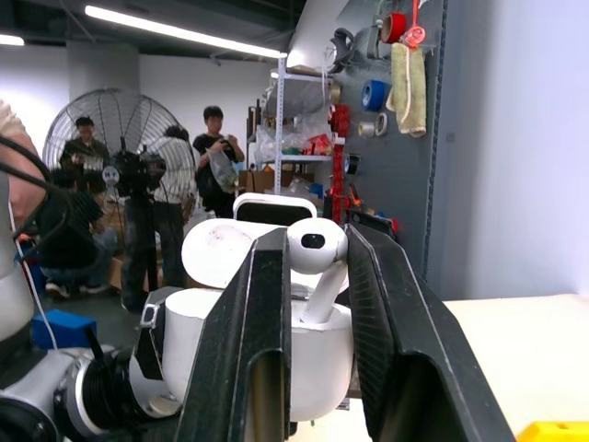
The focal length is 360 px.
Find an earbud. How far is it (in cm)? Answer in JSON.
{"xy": [316, 246], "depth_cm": 9.5}
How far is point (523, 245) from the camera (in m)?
0.934
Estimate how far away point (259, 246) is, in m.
0.080
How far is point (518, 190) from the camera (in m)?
0.939
